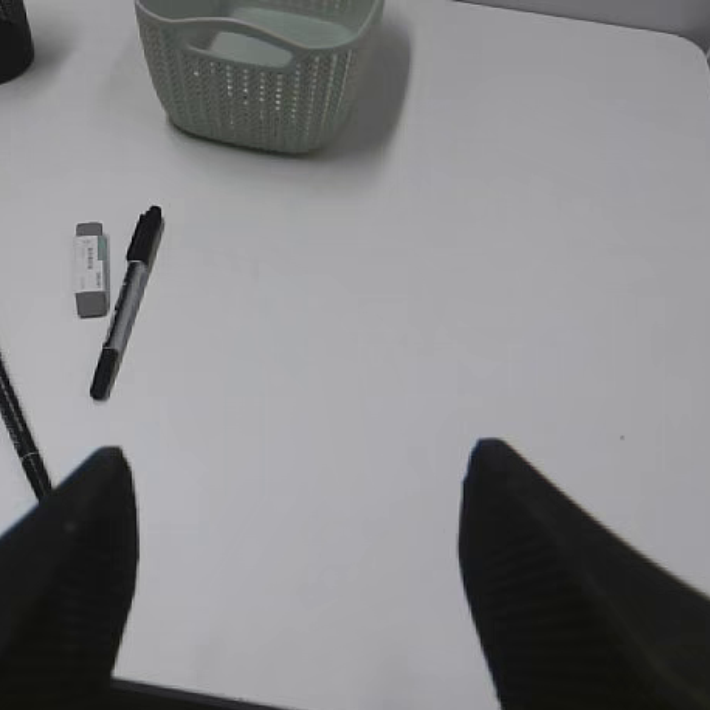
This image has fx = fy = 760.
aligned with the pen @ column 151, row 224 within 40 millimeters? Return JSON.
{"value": false}
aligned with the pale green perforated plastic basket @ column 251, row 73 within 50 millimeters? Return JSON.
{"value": true}
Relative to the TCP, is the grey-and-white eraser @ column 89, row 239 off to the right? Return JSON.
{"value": false}
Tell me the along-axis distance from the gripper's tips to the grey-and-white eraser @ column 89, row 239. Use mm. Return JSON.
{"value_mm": 330}
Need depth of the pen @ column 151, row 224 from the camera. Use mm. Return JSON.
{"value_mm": 456}
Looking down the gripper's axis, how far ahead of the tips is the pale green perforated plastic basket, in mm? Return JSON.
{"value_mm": 384}
